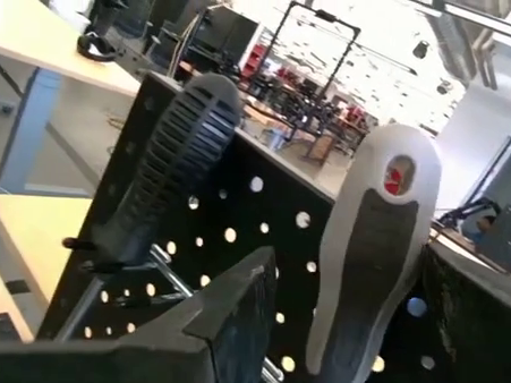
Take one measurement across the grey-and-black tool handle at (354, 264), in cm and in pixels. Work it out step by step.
Actual size ~ 2.5 cm
Edge pixels: (319, 253), (413, 283)
Apparent size = sqrt((413 - 319)**2 + (283 - 253)**2) = 99 px
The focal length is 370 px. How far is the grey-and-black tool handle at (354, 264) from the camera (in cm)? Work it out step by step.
Distance = focal length * actual size / apparent size = 370 * 2.5 / 99 = 9.3 cm
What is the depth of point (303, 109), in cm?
342.1
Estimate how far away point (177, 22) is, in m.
3.85
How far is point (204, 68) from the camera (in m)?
3.72
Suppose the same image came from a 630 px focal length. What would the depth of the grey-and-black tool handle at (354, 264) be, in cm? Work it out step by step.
Distance = focal length * actual size / apparent size = 630 * 2.5 / 99 = 15.9 cm
